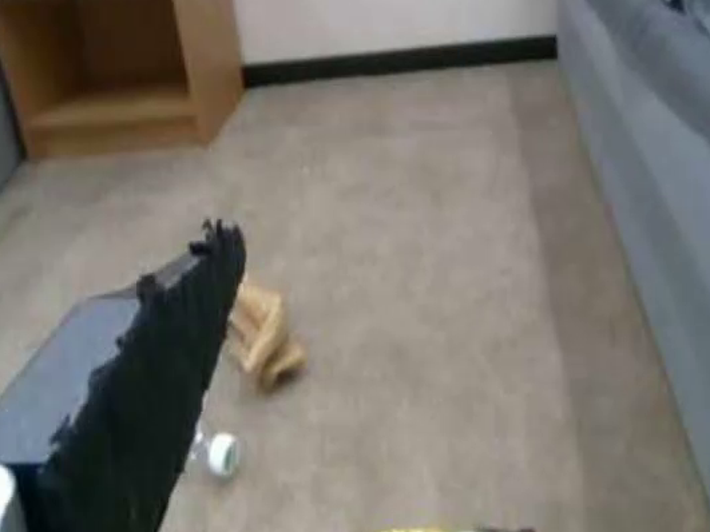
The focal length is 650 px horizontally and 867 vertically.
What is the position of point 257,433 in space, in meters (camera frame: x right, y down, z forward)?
(-0.107, 0.144, 0.774)

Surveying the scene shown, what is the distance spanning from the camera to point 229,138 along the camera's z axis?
4.907 feet

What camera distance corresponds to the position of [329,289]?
38.48 inches

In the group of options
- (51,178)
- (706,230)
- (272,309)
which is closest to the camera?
(706,230)

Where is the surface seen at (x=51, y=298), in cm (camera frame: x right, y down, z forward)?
(-45.7, 3.7, 108.3)

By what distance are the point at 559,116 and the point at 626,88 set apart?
62.4cm

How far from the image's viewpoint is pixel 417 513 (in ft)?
2.113

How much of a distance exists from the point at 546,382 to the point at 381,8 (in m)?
1.088

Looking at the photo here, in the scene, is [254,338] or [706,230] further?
[254,338]

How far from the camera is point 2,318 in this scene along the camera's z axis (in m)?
1.057

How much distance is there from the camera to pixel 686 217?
534 mm

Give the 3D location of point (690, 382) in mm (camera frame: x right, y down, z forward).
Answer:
(323, 85, 585)

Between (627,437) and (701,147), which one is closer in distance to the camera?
(701,147)

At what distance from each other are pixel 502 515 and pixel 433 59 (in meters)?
1.200

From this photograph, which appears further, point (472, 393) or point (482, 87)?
point (482, 87)

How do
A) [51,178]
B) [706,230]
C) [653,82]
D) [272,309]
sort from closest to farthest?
[706,230]
[653,82]
[272,309]
[51,178]

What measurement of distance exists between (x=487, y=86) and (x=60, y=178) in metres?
0.936

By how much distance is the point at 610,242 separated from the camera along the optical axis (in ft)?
3.118

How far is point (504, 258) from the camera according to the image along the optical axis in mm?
964

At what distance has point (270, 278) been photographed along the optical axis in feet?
3.357

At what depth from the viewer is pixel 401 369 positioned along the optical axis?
81.4 cm

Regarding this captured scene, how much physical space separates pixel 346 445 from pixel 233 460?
12.0 centimetres

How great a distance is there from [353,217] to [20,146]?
0.824 meters
